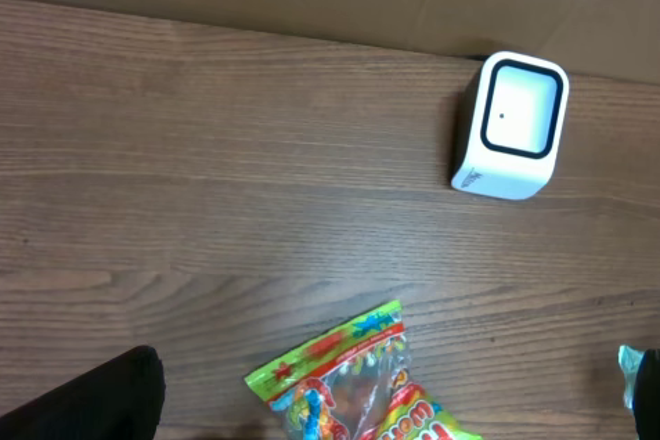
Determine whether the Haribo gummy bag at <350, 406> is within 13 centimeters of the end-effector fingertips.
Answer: no
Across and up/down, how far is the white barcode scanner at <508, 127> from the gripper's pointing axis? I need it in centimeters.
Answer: 10.7 right, 3.9 down
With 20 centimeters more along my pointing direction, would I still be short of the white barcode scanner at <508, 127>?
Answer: yes
